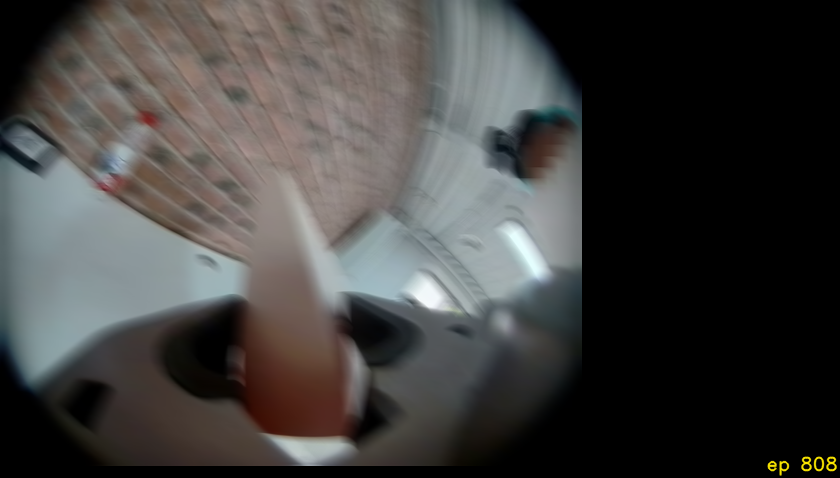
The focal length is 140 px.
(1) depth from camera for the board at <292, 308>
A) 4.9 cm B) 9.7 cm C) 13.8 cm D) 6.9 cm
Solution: D) 6.9 cm
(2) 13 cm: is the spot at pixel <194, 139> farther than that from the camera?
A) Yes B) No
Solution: A) Yes
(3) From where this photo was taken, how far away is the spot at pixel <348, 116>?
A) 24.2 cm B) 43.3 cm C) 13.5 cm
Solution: B) 43.3 cm
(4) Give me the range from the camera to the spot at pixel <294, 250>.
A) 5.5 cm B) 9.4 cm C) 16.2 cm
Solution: B) 9.4 cm
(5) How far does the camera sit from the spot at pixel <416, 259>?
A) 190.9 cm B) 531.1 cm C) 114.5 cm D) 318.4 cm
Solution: A) 190.9 cm
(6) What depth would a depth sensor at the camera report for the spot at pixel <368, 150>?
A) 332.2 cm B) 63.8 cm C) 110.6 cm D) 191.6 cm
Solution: B) 63.8 cm
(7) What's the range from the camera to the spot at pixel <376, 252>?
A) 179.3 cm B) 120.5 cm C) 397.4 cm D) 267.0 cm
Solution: B) 120.5 cm
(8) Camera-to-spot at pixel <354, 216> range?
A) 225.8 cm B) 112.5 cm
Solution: B) 112.5 cm
